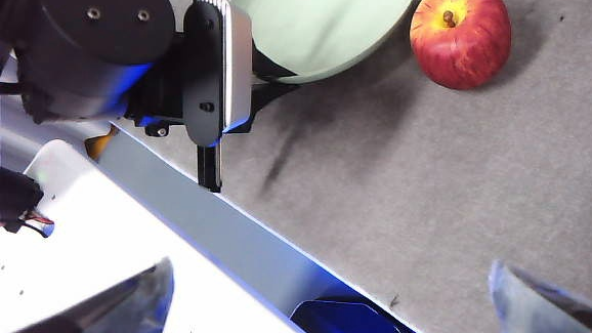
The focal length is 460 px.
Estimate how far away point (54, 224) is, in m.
0.499
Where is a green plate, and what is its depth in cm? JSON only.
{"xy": [322, 0], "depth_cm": 46.2}
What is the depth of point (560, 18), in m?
0.354
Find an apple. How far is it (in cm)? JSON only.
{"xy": [461, 32], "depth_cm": 31.3}
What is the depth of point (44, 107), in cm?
24.5
